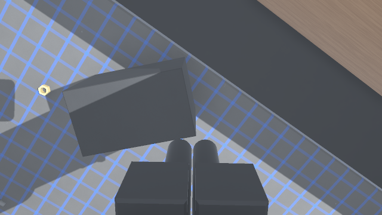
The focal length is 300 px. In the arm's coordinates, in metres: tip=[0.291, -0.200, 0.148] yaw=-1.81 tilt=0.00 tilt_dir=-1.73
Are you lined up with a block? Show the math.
Block: pixel (132, 107)
Going straight down, the gripper lands at: (192, 92)
Error right in the picture ≈ -0.047 m
Error up in the picture ≈ 0.005 m (as if seen from straight overhead; perspective puts the point's pixel below the landing spot)
Picture right, in the arm's axes = (cos(yaw), sin(yaw)) = (cos(-1.81), sin(-1.81)) = (-0.237, -0.972)
Picture up, in the arm's axes = (-sin(yaw), cos(yaw)) = (0.972, -0.237)
Move = error right · picture right + error up · picture up = -0.047 · (-0.237, -0.972) + 0.005 · (0.972, -0.237) = (0.016, 0.044) m
Target = tip + move = (0.291, -0.200) + (0.016, 0.044) = (0.307, -0.156) m
Length of the move = √(0.016² + 0.044²) = 0.047 m
Lined up (within 0.02 m)? 0.047 ≥ 0.02, so no
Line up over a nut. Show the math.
Nut: pixel (42, 91)
Going straight down, the gripper lands at: (192, 92)
Error right in the picture ≈ -0.157 m
Error up in the picture ≈ -0.001 m
Picture right, in the arm's axes = (cos(yaw), sin(yaw)) = (cos(-1.81), sin(-1.81)) = (-0.237, -0.972)
Picture up, in the arm's axes = (-sin(yaw), cos(yaw)) = (0.972, -0.237)
Move = error right · picture right + error up · picture up = -0.157 · (-0.237, -0.972) + (-0.001) · (0.972, -0.237) = (0.036, 0.153) m
Target = tip + move = (0.291, -0.200) + (0.036, 0.153) = (0.327, -0.047) m
Length of the move = √(0.036² + 0.153²) = 0.157 m
Lined up to begin with (within 0.02 m)? 0.157 ≥ 0.02, so no
